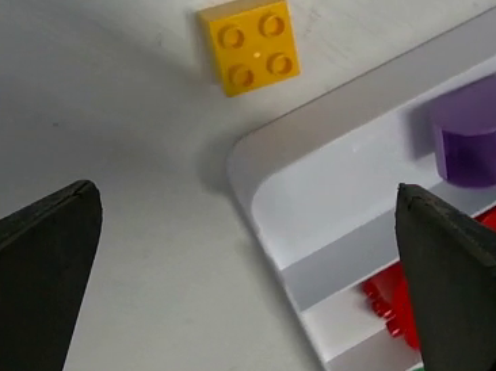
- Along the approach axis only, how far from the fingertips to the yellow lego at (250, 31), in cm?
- 8 cm
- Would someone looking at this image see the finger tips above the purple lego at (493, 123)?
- No
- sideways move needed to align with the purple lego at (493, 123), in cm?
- 10 cm right
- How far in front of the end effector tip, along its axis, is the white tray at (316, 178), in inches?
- 3 in
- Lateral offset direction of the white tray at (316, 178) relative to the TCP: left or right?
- Right
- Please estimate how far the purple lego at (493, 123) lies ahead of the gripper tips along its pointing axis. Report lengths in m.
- 0.07 m
